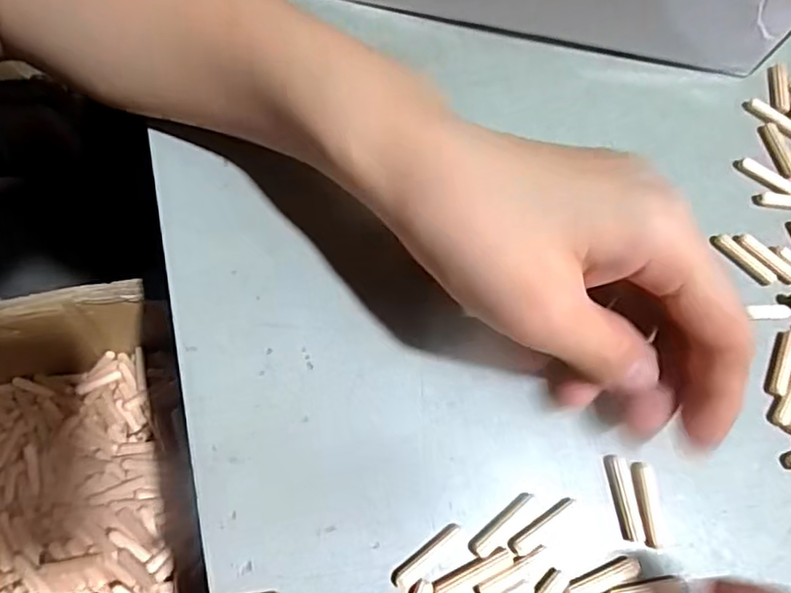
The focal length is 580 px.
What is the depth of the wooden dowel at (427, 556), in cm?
20.7
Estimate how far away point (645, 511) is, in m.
0.217
